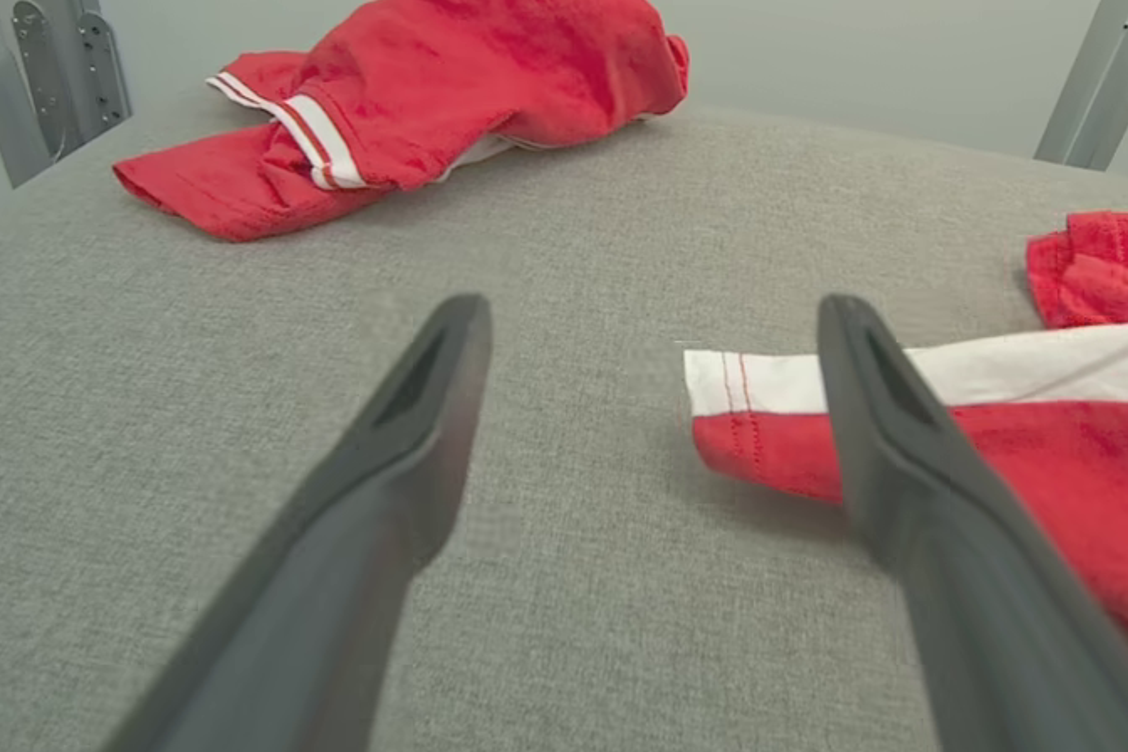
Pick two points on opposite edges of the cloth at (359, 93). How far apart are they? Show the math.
Actual span ≈ 24.0 cm
Edge pixels: (115, 168), (650, 5)
Span in pixels = √((650 - 115)² + (168 - 5)²) = 559 px
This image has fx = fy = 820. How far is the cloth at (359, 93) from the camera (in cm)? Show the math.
Distance from the camera = focal length × actual span / span in pixels = 820 × 24.0 / 559 = 35.2 cm
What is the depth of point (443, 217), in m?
0.34
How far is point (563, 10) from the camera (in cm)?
38.0
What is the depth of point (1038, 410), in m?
0.21
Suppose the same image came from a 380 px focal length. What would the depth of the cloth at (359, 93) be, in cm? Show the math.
Distance from the camera = focal length × actual span / span in pixels = 380 × 24.0 / 559 = 16.3 cm
